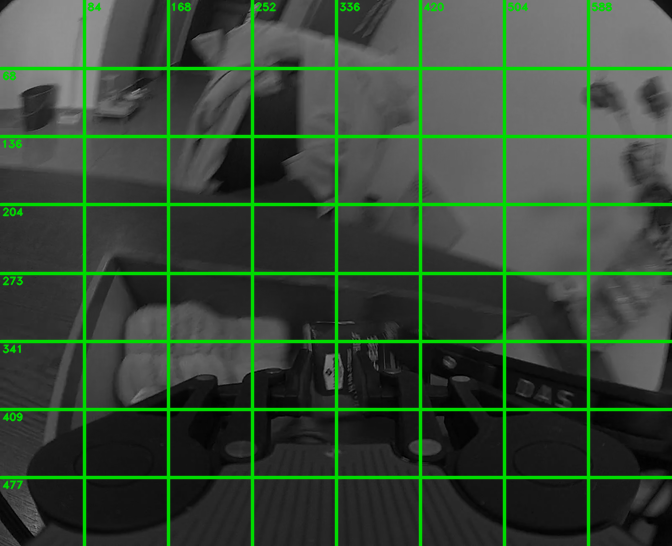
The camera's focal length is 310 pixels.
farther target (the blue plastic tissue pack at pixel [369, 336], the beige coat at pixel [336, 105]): the beige coat
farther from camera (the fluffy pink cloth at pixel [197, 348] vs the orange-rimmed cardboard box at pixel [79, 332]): the fluffy pink cloth
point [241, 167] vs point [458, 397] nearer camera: point [458, 397]
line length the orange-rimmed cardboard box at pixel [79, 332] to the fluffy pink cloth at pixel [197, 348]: 63 millimeters
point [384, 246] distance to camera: 378 millimeters
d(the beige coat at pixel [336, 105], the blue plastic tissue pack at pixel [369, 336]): 713 millimeters
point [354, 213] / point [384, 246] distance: 514 millimeters
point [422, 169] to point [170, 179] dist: 1306 millimeters
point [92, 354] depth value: 105 millimeters
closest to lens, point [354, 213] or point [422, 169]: point [354, 213]
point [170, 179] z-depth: 1499 millimeters
